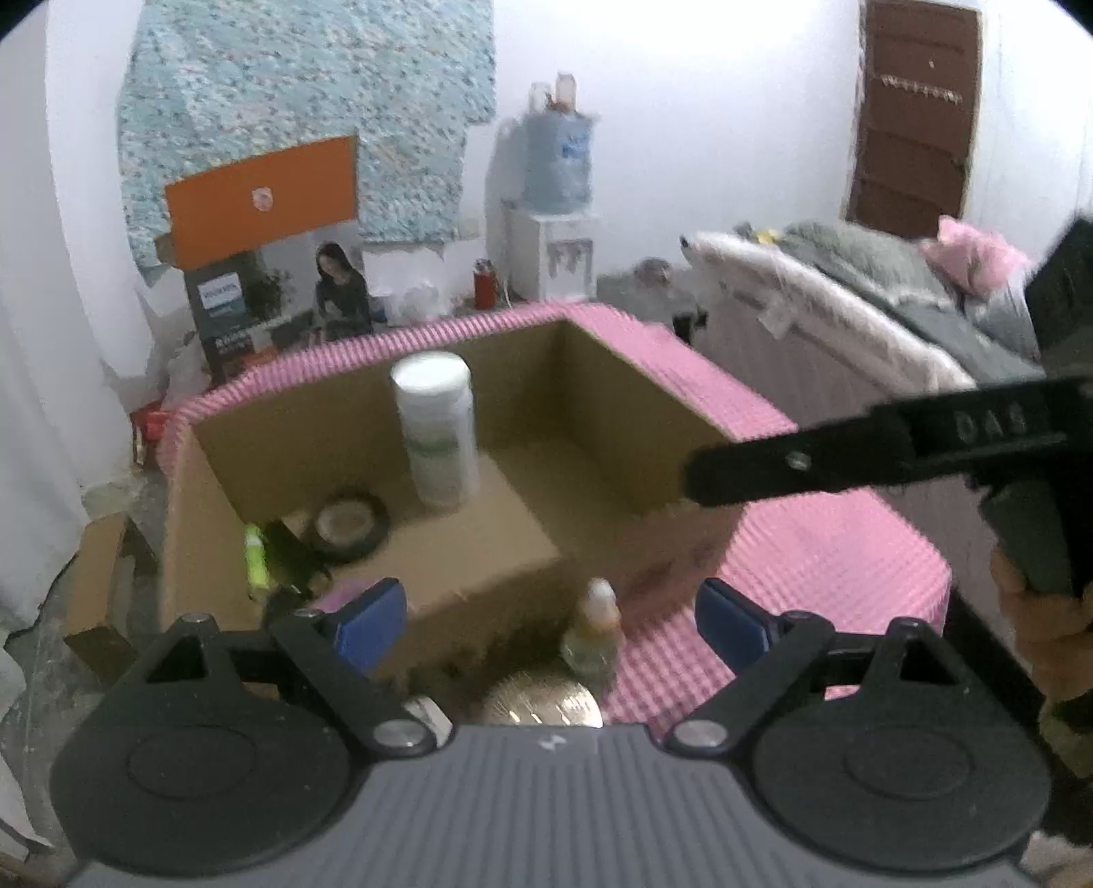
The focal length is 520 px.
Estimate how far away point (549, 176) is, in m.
1.609
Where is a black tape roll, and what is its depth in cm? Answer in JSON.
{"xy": [349, 523], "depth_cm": 35.9}
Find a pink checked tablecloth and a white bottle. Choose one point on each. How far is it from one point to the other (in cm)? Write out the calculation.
Pink checked tablecloth: pixel (820, 547), depth ≈ 33.5 cm
White bottle: pixel (438, 438), depth ≈ 34.2 cm
Difference in the image plane ≈ 28.4 cm
Depth difference = 34.2 − 33.5 = 0.7 cm
Straight-line distance = √(difference in the image plane² + depth difference²) = √(28.4² + 0.7²) = 28.4 cm
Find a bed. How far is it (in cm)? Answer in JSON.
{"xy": [852, 300], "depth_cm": 60.0}
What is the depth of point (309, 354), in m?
0.547
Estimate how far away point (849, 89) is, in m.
1.932
